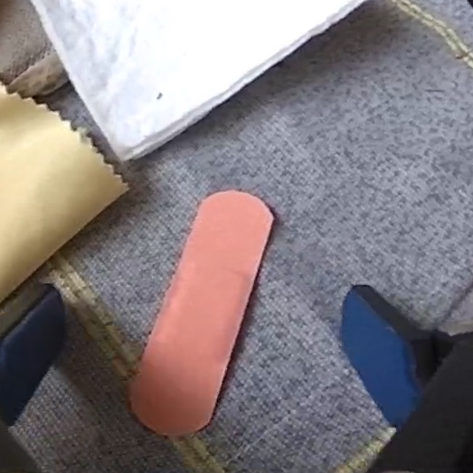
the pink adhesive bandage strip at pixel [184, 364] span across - 2.0 cm.
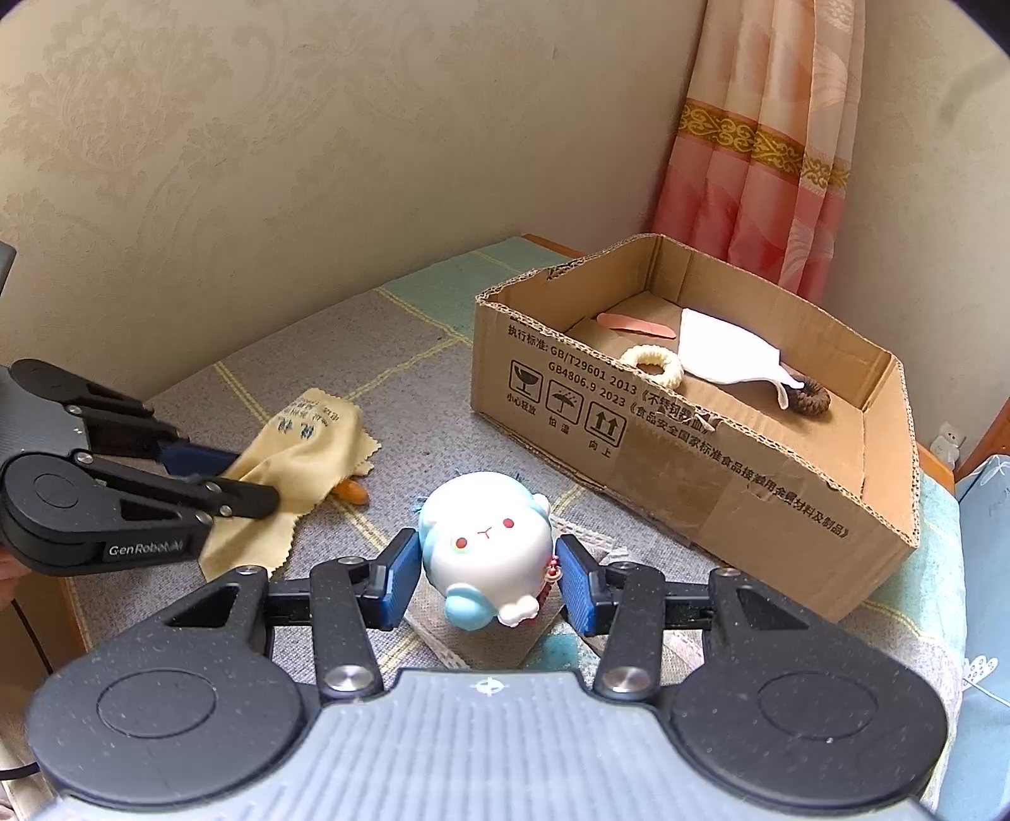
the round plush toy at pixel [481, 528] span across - 3.6 cm.
